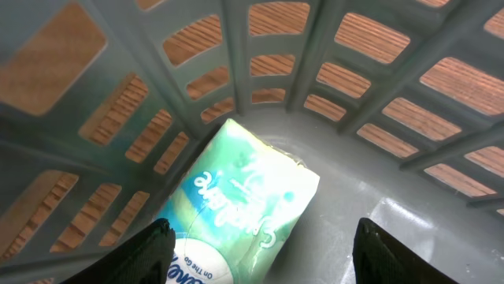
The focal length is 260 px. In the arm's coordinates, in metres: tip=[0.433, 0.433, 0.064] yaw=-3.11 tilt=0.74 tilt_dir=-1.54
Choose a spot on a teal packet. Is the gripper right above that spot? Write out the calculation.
Teal packet: at (235, 206)
Spot straight below the gripper: (250, 231)
Offset right in the image ~ -0.007 m
Offset up in the image ~ 0.010 m
Image right, in the arm's axes = (cos(yaw), sin(yaw)) = (cos(-3.11), sin(-3.11)) = (-1.000, -0.032)
Image up, in the arm's axes = (-sin(yaw), cos(yaw)) = (0.032, -1.000)
Move = offset right * image right + offset up * image up = -0.007 * (-1.000, -0.032) + 0.010 * (0.032, -1.000) = (0.007, -0.010) m
Target = tip + move = (0.433, 0.433) + (0.007, -0.010) = (0.440, 0.423) m
Distance to move = sqrt(0.007**2 + (-0.010)**2) = 0.012 m
Lined up (within 0.02 m)? 0.012 < 0.02, so yes
